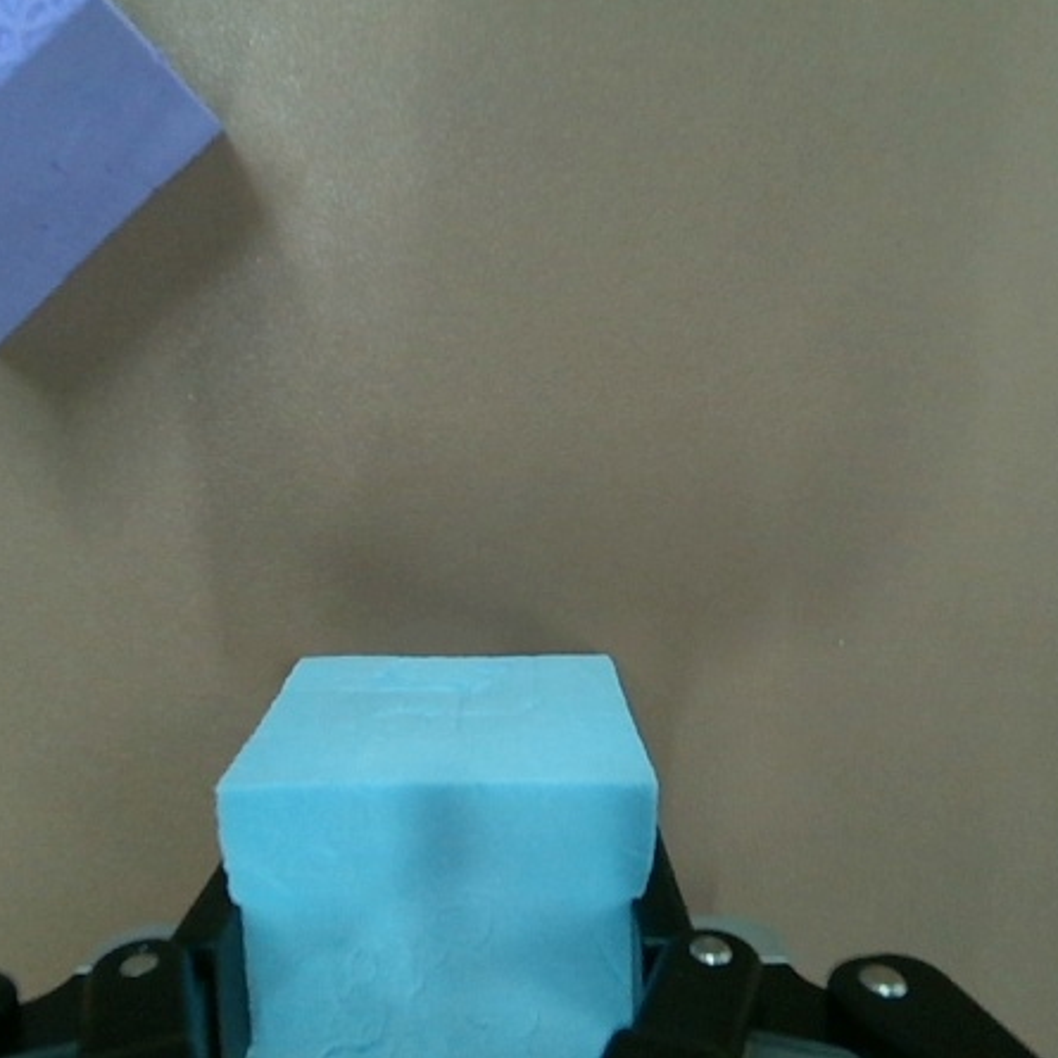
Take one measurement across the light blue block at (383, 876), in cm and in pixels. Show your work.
Real span ~ 5.8 cm
Edges: (229, 876), (645, 876)
Span in the image = 645 - 229 = 416 px
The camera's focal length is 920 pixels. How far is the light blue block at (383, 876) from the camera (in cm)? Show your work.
Depth = focal length * real span / span in the image = 920 * 5.8 / 416 = 12.8 cm
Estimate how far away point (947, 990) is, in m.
0.104
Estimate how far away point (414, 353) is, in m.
0.170
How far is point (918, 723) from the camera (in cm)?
18.8
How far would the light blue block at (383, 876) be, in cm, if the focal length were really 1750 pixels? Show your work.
Depth = focal length * real span / span in the image = 1750 * 5.8 / 416 = 24.4 cm
